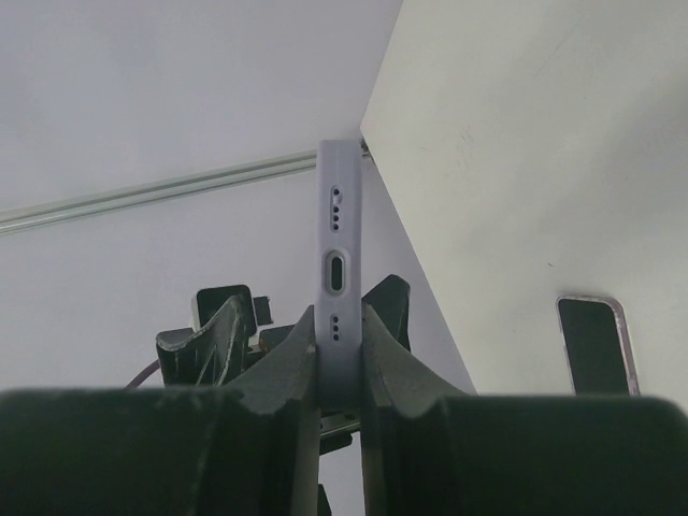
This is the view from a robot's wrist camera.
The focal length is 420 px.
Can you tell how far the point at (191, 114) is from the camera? approx. 667 mm
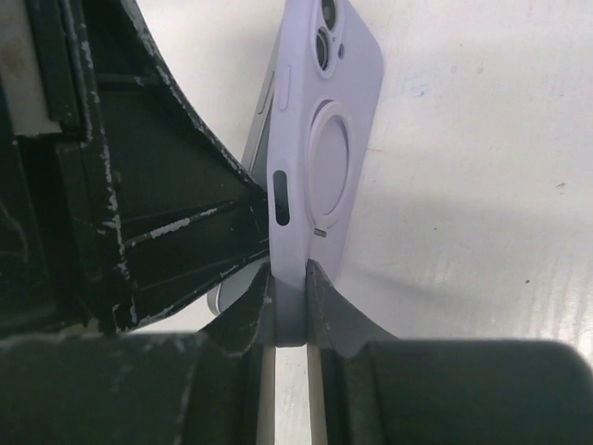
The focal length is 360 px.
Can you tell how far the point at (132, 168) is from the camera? approx. 93 mm
